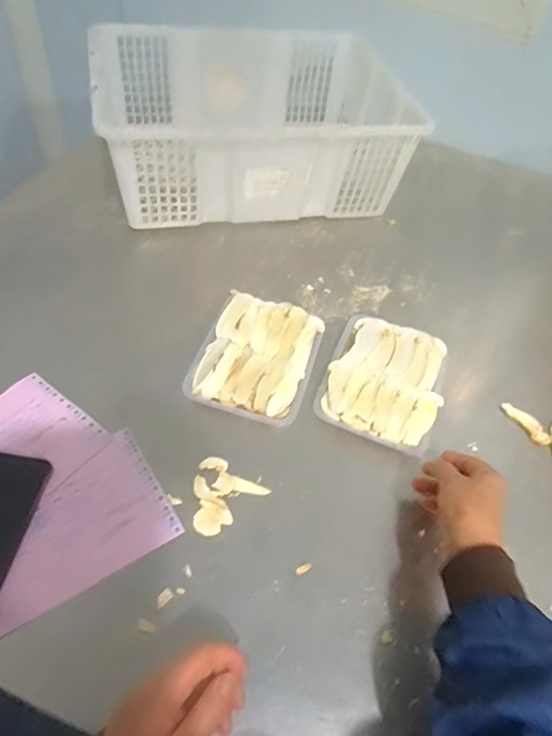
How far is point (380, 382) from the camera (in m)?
0.60
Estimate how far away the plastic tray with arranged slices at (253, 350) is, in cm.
61.3
